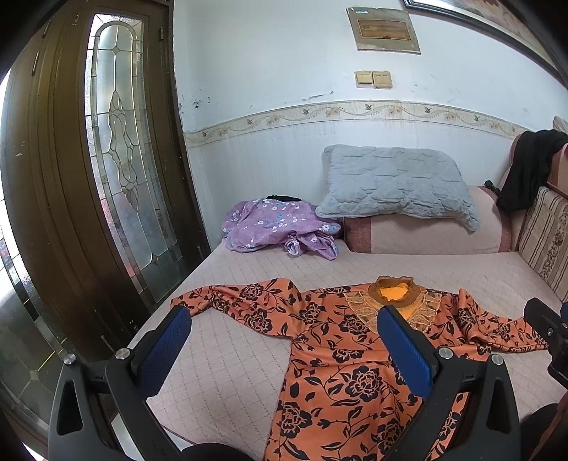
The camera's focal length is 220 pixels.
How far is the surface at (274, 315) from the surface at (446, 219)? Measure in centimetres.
68.5
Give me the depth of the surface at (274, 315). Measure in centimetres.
49.0
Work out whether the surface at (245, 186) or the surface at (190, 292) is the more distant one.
surface at (245, 186)
